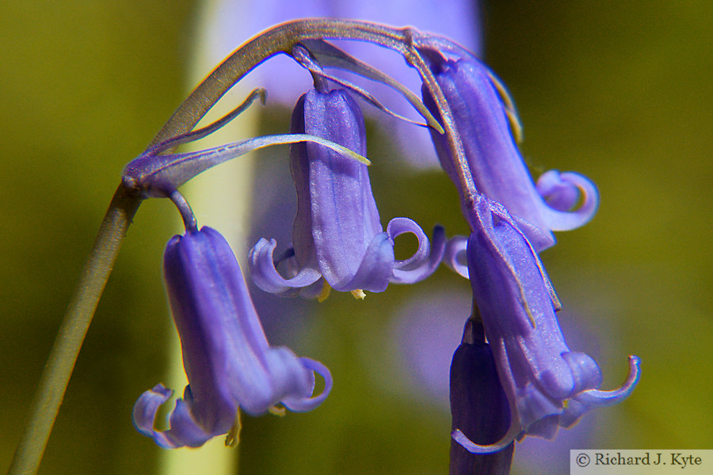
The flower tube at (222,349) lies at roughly 5.1cm from the camera.
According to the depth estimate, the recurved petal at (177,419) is 5.2cm from the camera.
